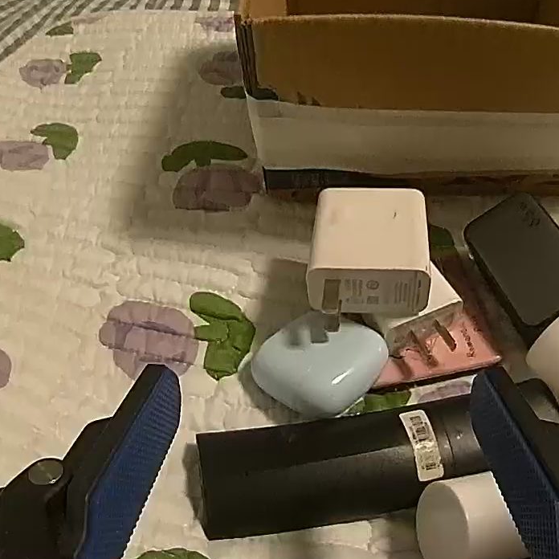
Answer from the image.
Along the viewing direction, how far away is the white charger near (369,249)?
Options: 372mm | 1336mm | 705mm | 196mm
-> 196mm
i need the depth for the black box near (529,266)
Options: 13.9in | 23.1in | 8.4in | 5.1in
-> 8.4in
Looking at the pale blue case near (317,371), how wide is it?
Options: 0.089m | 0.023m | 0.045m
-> 0.045m
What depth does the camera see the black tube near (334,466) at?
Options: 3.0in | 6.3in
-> 6.3in
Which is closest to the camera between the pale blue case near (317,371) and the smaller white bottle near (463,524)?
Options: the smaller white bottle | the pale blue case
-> the smaller white bottle
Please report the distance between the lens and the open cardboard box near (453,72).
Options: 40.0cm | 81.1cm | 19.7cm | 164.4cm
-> 19.7cm
